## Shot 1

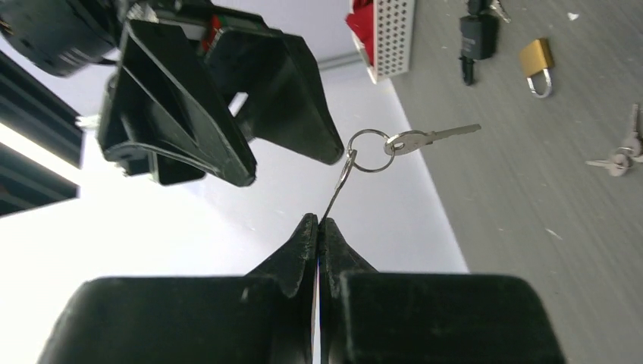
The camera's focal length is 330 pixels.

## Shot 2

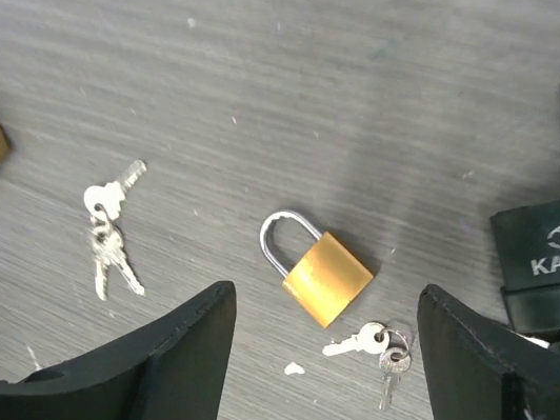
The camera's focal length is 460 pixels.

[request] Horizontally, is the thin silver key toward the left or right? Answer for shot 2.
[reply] left
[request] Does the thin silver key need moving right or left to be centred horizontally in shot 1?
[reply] left
